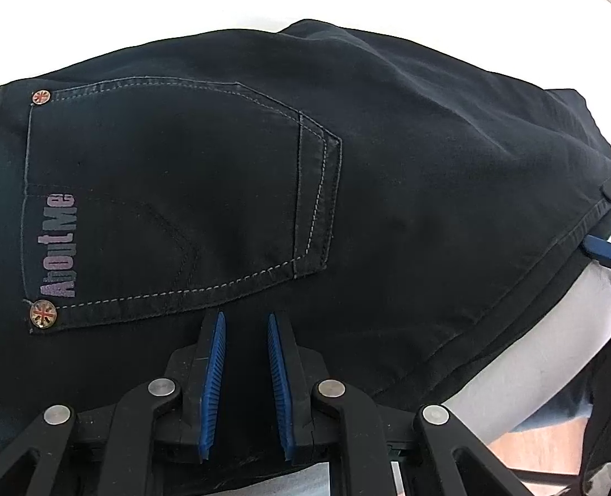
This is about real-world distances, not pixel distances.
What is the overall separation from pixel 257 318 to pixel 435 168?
11.5cm

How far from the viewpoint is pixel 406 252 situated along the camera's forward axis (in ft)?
0.484

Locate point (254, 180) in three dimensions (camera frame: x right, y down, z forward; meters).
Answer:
(-0.020, -0.027, 0.132)

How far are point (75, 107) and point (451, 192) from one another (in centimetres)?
18.3

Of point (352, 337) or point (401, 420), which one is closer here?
point (401, 420)

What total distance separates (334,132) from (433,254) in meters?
0.073

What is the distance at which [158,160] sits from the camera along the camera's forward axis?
121 millimetres

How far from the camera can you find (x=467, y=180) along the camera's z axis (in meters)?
0.169

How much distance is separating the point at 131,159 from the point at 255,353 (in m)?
0.087

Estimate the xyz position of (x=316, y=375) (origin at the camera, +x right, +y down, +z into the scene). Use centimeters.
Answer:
(0.4, 3.3, 8.6)

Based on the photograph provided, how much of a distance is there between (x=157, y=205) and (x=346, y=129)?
0.093 metres

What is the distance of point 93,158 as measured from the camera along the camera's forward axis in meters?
0.113

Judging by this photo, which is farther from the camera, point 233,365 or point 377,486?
point 233,365

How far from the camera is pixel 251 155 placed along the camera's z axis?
0.440 feet

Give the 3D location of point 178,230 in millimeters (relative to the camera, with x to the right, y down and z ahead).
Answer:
(-46, -6, 120)

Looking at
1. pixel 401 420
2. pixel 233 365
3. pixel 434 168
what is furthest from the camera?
pixel 434 168

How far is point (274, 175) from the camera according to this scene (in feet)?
0.447

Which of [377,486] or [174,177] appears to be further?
[174,177]

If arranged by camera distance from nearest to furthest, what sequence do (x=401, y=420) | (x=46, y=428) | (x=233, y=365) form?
(x=46, y=428)
(x=401, y=420)
(x=233, y=365)

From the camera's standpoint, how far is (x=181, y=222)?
121 mm

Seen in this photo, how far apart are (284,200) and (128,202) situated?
61mm

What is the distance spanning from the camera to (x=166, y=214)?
0.120m

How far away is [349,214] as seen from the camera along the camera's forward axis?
143 millimetres
